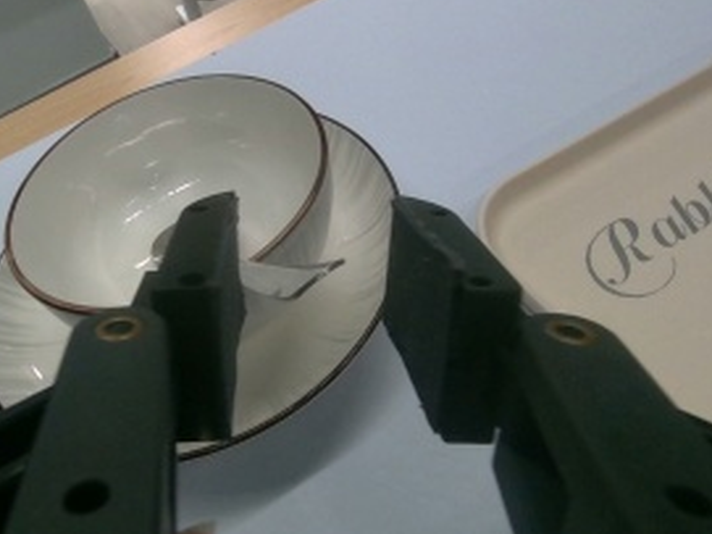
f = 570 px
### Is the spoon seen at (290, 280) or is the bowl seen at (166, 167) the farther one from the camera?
The bowl is further.

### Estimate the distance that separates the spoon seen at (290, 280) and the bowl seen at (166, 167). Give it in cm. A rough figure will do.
It's about 9 centimeters.

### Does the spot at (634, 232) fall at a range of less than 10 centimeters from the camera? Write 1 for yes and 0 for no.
0

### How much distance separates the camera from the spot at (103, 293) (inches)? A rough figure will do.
Looks like 8 inches.

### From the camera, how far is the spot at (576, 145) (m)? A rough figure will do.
Somewhere near 0.25 meters.

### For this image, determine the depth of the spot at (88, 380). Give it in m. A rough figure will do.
About 0.06 meters.

